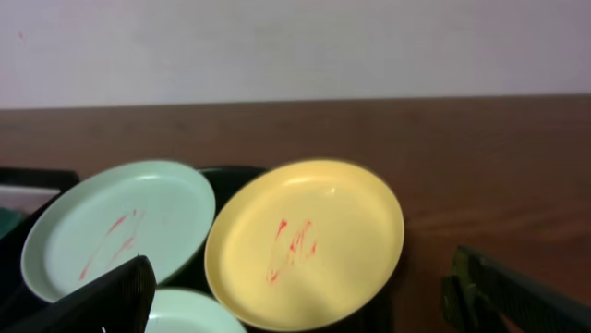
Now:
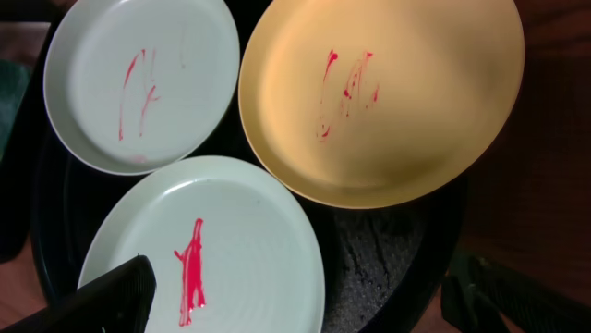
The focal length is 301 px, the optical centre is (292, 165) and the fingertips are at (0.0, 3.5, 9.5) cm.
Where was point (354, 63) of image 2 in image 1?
[298, 228]
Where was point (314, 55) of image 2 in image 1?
[269, 223]
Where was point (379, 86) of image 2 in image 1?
[316, 243]
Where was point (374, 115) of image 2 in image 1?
[312, 263]
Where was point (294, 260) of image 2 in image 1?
out of view
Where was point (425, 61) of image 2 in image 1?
[347, 227]
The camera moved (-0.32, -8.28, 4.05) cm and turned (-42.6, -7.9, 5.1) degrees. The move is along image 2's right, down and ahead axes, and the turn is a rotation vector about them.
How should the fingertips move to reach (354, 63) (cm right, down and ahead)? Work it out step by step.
Same point in image 1: (298, 228)
Lens distortion: small
Corrected for the turn = (298, 228) rotated by (42.6, 7.9, -5.1) degrees = (341, -18)
Parallax in y = -18 - 63 = -81 px
Pixels from centre = -18 - 165 = -183 px
Depth = (focal length * move down - pixels from centre * move ahead) / parallax = (301 * (-8.28) - (-183) * 4.05) / (-81) = (-2492.28 - (-741.15)) / (-81) = -1751.13 / (-81) = 21.6 cm
Right of the camera = (x - centre x) * depth / focal length = (354 - 292) * 21.6 / 301 = 4.4 cm
Down from the camera = (y - centre y) * depth / focal length = (63 - 165) * 21.6 / 301 = -7.3 cm
Offset = (right, down, depth) - fingertips = (4.4, -7.3, 21.6) - (0.0, 3.5, 9.5) = (4.4, -10.8, 12.1) cm
Between the fingers? no
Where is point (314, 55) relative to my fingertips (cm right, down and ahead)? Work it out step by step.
Same point in image 1: (269, 223)
Lens distortion: small
Corrected for the turn = (269, 223) rotated by (42.6, 7.9, -5.1) degrees = (307, -21)
Parallax in y = -21 - 55 = -76 px
Pixels from centre = -21 - 165 = -186 px
Depth = (focal length * move down - pixels from centre * move ahead) / parallax = (301 * (-8.28) - (-186) * 4.05) / (-76) = (-2492.28 - (-753.3)) / (-76) = -1738.98 / (-76) = 22.9 cm
Right of the camera = (x - centre x) * depth / focal length = (314 - 292) * 22.9 / 301 = 1.7 cm
Down from the camera = (y - centre y) * depth / focal length = (55 - 165) * 22.9 / 301 = -8.4 cm
Offset = (right, down, depth) - fingertips = (1.7, -8.4, 22.9) - (0.0, 3.5, 9.5) = (1.7, -11.9, 13.4) cm
Between the fingers? no
